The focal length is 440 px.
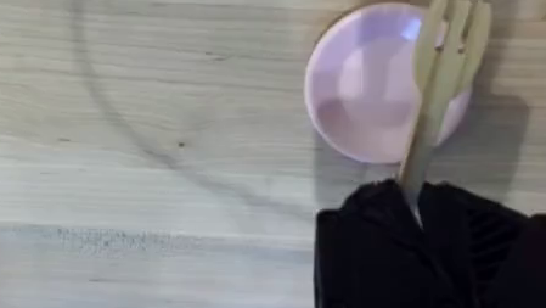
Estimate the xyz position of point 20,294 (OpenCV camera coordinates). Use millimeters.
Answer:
(-175, 97, 322)

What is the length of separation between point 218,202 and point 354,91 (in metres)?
0.105

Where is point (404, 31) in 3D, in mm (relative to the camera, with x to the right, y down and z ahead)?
(61, -56, 200)

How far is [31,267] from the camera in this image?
12.17 inches

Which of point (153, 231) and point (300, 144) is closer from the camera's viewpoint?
point (300, 144)

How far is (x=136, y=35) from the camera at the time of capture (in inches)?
8.99

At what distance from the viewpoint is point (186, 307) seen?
0.307m

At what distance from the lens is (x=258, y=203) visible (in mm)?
262

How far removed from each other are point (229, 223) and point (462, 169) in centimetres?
13.9

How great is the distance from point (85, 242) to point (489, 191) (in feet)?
0.815

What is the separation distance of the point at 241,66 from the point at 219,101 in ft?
0.076

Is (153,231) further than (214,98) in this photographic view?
Yes

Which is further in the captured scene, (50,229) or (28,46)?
(50,229)

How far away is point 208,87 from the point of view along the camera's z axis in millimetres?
234

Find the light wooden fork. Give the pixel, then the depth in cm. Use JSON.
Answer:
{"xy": [442, 68], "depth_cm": 18.0}

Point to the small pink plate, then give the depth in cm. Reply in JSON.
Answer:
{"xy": [358, 85], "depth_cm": 21.8}

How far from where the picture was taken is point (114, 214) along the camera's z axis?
28.0cm

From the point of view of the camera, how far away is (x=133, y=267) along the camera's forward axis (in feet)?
0.976

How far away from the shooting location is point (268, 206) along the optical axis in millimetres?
262
